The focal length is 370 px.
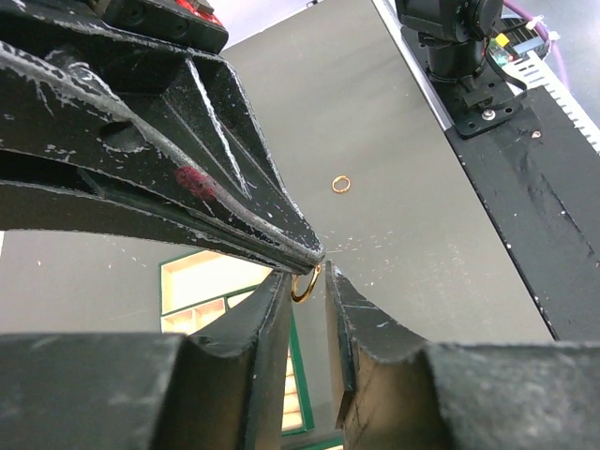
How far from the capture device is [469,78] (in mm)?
417

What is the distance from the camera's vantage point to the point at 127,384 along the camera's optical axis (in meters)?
0.031

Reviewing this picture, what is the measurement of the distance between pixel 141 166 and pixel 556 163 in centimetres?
40.5

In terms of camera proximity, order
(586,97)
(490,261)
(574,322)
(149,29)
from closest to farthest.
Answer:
(149,29)
(574,322)
(490,261)
(586,97)

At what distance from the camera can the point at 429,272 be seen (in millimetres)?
370

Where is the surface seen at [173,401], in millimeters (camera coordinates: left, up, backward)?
(11, -15, -31)

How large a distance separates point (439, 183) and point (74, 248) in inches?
20.75

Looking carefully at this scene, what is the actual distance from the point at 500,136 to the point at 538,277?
0.515ft

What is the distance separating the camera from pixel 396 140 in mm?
440

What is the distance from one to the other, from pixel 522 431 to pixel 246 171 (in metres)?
0.110

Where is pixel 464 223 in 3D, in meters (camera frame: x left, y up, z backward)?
(-0.165, 0.002, -0.376)

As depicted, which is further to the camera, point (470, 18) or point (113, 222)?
point (470, 18)

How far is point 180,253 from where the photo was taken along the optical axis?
1.579ft

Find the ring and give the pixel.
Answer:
(306, 285)

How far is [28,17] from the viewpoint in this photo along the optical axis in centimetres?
6.8

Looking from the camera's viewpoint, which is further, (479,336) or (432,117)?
(432,117)

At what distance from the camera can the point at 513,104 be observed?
396 mm

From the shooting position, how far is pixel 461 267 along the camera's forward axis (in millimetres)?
361
